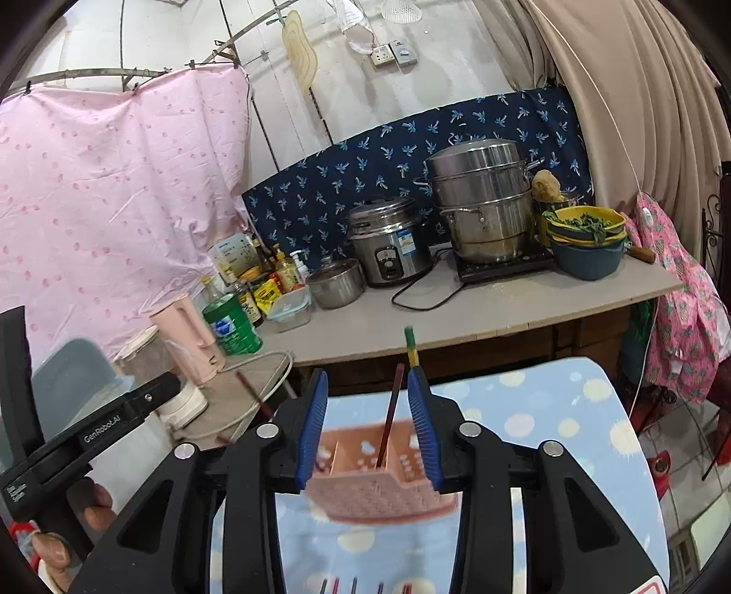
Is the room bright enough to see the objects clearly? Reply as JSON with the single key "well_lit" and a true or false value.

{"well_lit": true}

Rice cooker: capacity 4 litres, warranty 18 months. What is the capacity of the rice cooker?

The rice cooker has a capacity of 4 litres.

How distant is the pink perforated utensil basket near (375, 498) from the blue dotted cloth near (548, 411)? In centimetres, please. Tell me briefly.

Straight line: 28.9 centimetres.

is the camera less than 200 centimetres away from pixel (566, 199)

yes

Is pixel (331, 360) or is the blue dotted cloth near (548, 411) the farther one from the camera? Tell me briefly.

It's pixel (331, 360).

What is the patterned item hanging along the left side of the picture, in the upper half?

A pink curtain

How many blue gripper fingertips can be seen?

There are two blue gripper fingertips.

